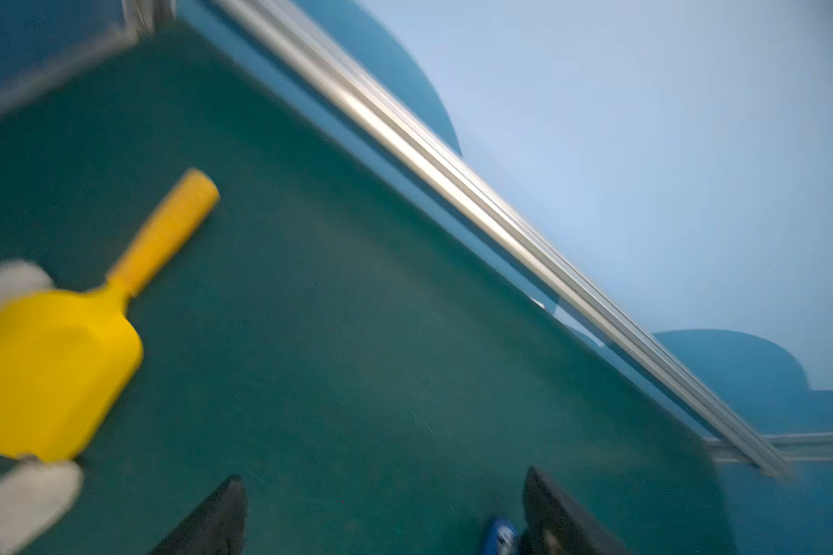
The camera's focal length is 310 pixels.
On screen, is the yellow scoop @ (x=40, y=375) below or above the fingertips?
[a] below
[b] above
b

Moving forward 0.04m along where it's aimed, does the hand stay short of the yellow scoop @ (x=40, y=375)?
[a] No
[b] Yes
b

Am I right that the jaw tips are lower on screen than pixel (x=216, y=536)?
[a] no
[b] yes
a

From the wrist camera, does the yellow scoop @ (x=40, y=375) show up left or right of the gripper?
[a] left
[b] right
a

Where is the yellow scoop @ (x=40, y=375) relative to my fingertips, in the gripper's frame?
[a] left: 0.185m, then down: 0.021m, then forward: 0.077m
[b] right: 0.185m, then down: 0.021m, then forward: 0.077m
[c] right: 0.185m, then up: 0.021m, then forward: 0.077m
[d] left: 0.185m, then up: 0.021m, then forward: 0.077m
a

